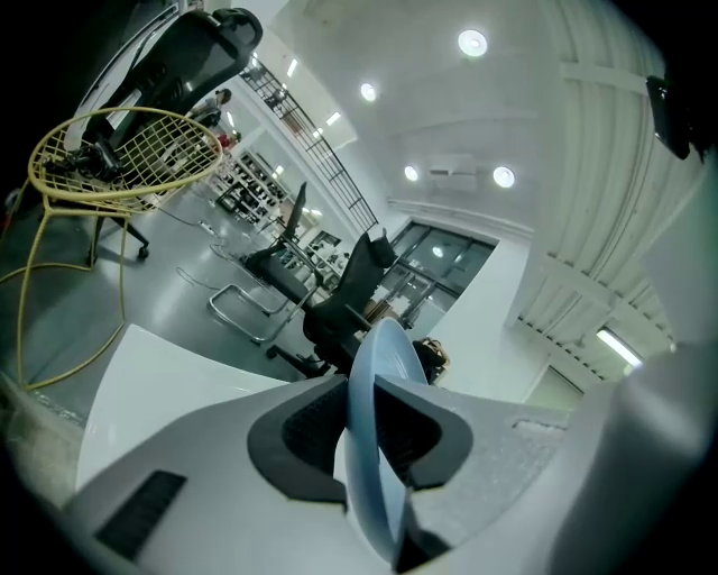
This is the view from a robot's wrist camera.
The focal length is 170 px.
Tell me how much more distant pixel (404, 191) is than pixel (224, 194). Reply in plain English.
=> Depth difference is 233 cm.
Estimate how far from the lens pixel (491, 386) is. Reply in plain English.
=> Looks like 229 cm.
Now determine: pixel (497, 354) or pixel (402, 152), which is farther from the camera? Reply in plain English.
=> The farther one is pixel (402, 152).
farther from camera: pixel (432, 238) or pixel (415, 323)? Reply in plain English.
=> pixel (432, 238)
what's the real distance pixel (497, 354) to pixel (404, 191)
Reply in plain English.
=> It's about 556 cm.
